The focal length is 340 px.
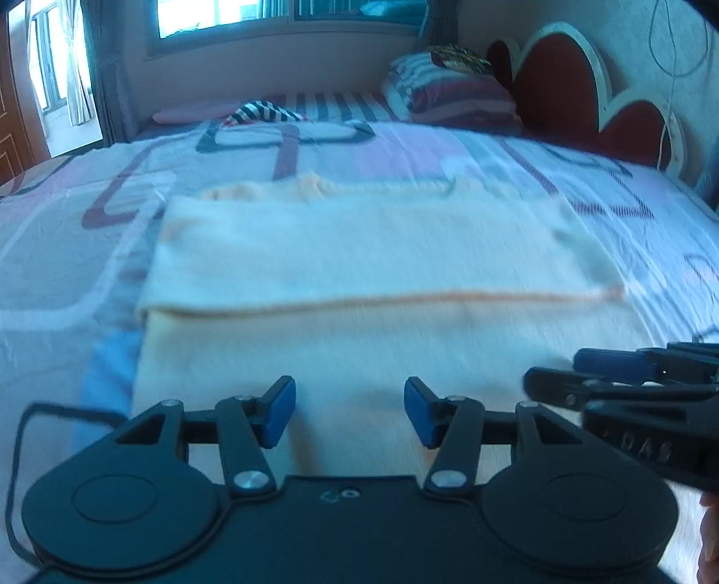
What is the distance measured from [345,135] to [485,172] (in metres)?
0.19

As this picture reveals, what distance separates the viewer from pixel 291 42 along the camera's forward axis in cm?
141.0

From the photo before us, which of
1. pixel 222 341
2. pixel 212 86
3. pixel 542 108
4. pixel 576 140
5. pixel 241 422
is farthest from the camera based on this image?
pixel 212 86

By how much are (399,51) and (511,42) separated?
2.134 ft

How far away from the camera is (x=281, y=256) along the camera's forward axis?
230 millimetres

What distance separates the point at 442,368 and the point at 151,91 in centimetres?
216.3

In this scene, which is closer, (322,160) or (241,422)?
(241,422)

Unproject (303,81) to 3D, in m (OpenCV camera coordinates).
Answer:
(-0.274, -1.265, 1.579)

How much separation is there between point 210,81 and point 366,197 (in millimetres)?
1837

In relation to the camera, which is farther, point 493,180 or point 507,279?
point 493,180

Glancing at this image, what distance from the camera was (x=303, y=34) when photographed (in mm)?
1388

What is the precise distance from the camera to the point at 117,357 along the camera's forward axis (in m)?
0.17

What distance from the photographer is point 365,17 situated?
1392mm

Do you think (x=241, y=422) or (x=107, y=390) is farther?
(x=107, y=390)

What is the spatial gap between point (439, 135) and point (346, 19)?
64.82 inches

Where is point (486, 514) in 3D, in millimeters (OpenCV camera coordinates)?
(24, 38, 48)

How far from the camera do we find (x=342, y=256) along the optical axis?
23.7cm

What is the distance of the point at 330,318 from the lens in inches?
7.75

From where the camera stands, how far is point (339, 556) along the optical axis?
42 millimetres

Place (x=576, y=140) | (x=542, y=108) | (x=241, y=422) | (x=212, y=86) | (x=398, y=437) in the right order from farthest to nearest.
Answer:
1. (x=212, y=86)
2. (x=542, y=108)
3. (x=576, y=140)
4. (x=398, y=437)
5. (x=241, y=422)

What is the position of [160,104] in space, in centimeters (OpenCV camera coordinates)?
(-113.0, -117.9, 147.4)

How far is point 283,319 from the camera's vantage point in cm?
19.4

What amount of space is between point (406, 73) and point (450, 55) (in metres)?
0.24
